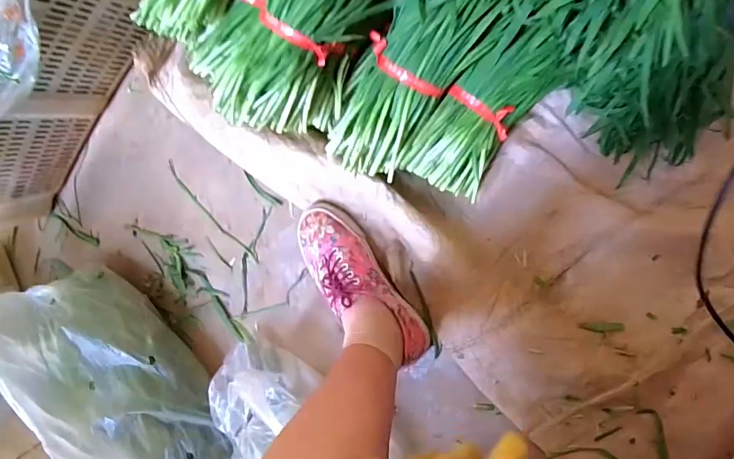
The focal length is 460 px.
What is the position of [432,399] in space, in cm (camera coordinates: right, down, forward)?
(8.7, 24.2, 61.5)

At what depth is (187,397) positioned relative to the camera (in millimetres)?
633

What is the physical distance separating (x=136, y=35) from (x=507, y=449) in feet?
2.603

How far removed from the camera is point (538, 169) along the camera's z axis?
21.43 inches

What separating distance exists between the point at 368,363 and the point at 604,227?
33.6 cm

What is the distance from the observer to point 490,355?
1.780 feet

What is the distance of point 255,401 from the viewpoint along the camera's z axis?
517mm

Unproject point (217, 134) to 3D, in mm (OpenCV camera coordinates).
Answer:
(-230, -144, 657)

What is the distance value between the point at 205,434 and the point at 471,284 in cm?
48.3

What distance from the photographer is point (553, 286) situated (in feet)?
1.773

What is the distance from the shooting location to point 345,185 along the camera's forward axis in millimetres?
599

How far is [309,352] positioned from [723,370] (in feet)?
2.029

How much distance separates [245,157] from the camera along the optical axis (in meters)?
0.654

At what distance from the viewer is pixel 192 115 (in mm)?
664

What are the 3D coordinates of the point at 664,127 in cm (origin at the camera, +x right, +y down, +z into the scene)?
(35.4, -14.0, 46.7)

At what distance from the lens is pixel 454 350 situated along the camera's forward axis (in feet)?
1.903
